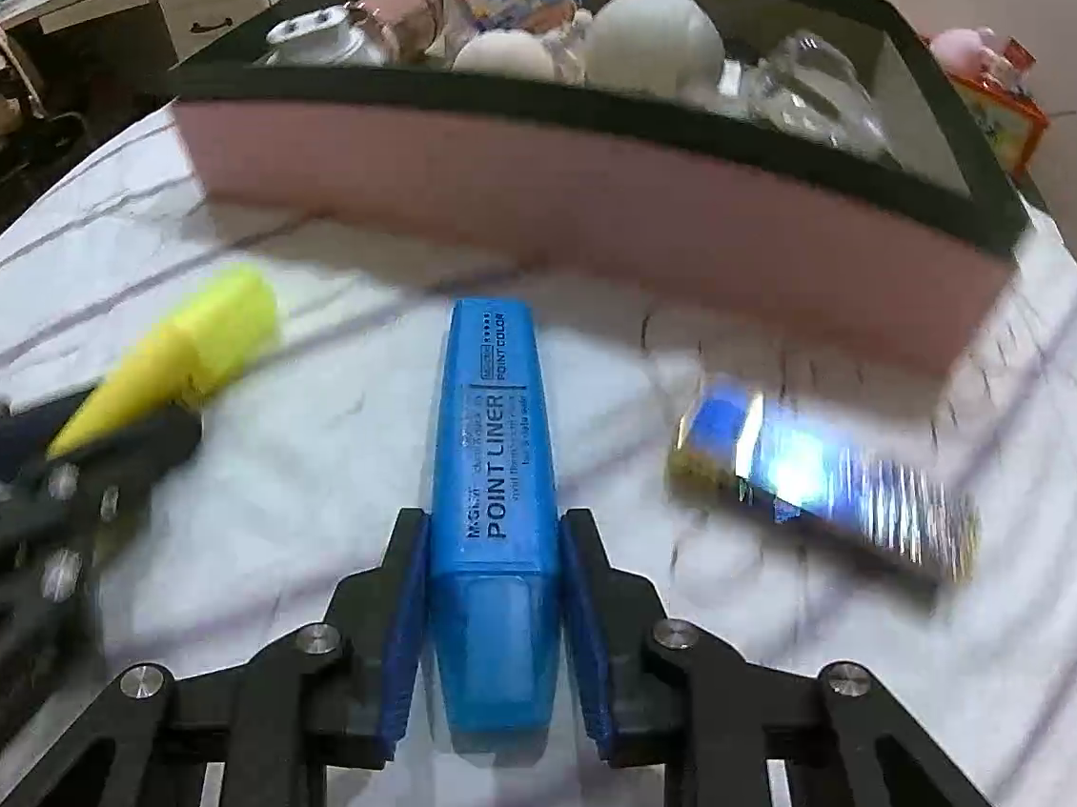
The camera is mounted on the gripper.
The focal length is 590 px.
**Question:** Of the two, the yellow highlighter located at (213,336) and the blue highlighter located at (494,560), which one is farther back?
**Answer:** Measured from the camera, the farther of the yellow highlighter located at (213,336) and the blue highlighter located at (494,560) is the yellow highlighter.

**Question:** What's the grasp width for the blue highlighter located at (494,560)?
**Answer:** To grasp the blue highlighter located at (494,560), the gripper must open about 2.3 cm.

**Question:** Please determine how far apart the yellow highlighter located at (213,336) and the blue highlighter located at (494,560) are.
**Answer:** From the yellow highlighter located at (213,336) to the blue highlighter located at (494,560) it is 9.4 cm.

